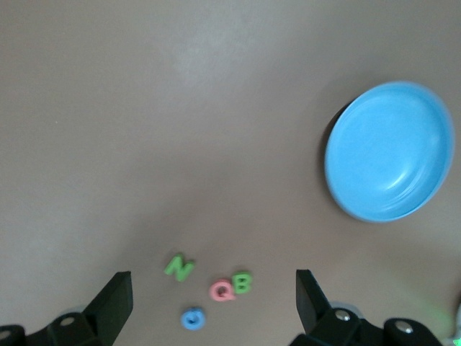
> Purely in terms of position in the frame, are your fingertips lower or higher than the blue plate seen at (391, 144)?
lower
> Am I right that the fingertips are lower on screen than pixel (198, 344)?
no
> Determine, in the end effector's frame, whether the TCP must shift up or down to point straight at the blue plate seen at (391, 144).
up
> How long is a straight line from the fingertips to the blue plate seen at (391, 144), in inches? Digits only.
14.6
